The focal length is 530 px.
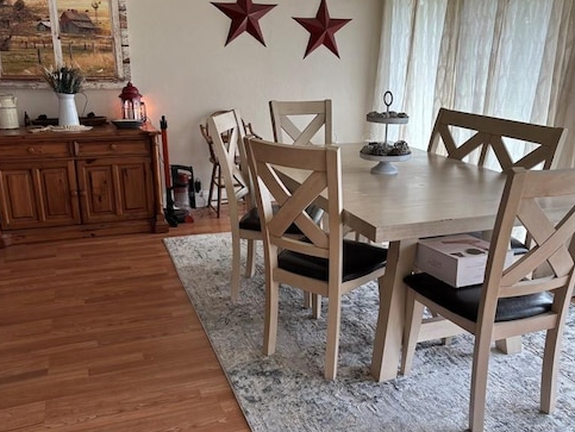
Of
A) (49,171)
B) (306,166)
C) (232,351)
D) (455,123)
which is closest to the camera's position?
(306,166)

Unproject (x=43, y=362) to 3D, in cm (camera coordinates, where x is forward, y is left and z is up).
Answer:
(245, 110, -66)

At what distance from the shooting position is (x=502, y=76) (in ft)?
11.6

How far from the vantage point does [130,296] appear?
3.11m

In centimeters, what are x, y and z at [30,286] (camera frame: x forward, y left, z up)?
(328, 155, -42)

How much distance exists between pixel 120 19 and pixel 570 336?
3.93 metres

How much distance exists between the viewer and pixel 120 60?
446cm

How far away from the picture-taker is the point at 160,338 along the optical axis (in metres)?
2.65

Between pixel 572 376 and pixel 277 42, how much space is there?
146 inches

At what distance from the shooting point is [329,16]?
493 centimetres

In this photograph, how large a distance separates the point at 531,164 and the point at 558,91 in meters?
0.79

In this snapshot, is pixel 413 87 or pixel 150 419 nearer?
pixel 150 419

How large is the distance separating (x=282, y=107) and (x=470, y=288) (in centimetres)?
204

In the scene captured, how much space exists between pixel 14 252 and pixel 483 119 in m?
3.24

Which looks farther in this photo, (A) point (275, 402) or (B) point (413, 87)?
(B) point (413, 87)

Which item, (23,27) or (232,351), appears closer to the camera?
(232,351)

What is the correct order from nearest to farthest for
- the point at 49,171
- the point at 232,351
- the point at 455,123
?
the point at 232,351, the point at 455,123, the point at 49,171

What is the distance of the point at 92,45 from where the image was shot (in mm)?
4367

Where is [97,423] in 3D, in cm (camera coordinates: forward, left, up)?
(204, 72, -78)

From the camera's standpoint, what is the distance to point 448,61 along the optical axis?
406 cm

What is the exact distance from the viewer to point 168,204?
4.48 metres

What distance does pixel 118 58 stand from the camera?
4447 millimetres

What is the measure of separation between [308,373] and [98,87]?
10.5ft
